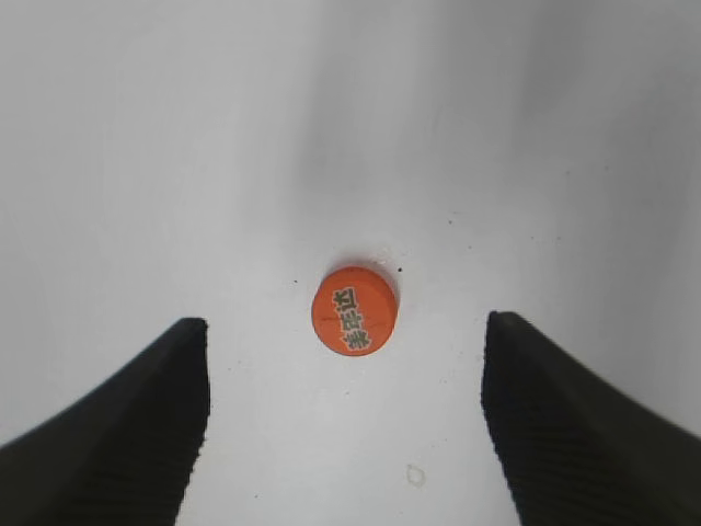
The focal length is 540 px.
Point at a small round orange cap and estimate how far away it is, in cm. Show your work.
Pixel: (354, 309)
Edge pixels: (335, 350), (374, 272)
Size in the image = sqrt((374 - 335)^2 + (350 - 272)^2) = 87 px
True size: about 3.0 cm
Depth = focal length * true size / size in the image = 540 * 3.0 / 87 = 18.6 cm
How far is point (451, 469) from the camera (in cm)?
19.9
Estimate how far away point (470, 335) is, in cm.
18.7
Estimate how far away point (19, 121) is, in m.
0.19
